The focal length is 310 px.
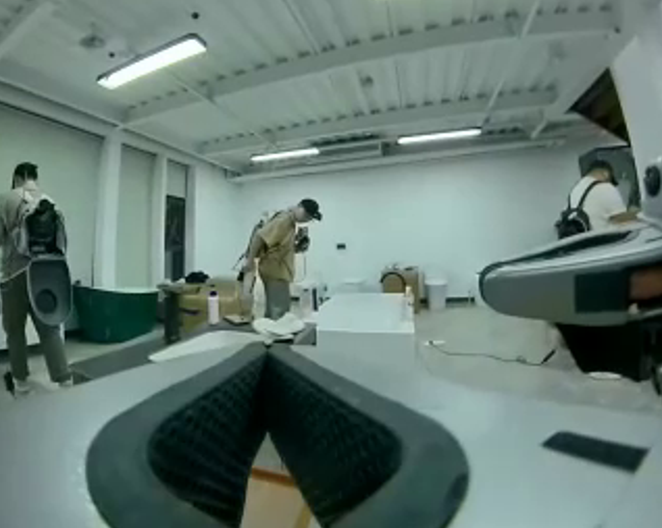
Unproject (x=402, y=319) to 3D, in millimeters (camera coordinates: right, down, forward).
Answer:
(483, 374, 2188)

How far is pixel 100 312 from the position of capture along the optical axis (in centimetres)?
269.8

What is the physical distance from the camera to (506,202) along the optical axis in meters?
5.041

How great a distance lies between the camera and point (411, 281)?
4.992m

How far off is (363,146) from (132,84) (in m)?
3.550

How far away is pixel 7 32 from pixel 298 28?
2.428 meters

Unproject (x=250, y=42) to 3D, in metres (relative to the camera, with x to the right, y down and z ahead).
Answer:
(-0.625, -1.895, 2.207)

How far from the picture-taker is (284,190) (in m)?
5.633

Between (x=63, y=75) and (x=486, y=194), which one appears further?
(x=486, y=194)

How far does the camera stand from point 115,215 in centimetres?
330.3

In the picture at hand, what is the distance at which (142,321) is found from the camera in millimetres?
3217

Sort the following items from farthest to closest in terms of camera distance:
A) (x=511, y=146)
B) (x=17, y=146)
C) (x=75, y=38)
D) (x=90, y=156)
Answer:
(x=511, y=146)
(x=90, y=156)
(x=17, y=146)
(x=75, y=38)

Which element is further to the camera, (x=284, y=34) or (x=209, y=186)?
(x=209, y=186)

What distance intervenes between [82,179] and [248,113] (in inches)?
91.36

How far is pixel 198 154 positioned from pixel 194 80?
2.030 meters

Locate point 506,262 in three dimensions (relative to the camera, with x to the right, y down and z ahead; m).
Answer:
(0.103, 0.002, 0.181)

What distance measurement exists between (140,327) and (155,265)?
4.050 ft

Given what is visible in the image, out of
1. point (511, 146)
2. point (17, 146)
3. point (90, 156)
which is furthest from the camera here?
point (511, 146)

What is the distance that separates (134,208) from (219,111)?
1.845 meters

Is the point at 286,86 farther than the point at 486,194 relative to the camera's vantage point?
No

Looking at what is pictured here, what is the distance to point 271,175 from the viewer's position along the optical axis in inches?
207.69

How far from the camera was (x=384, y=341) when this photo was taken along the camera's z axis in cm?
189.7

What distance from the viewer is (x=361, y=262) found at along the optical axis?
557.6cm
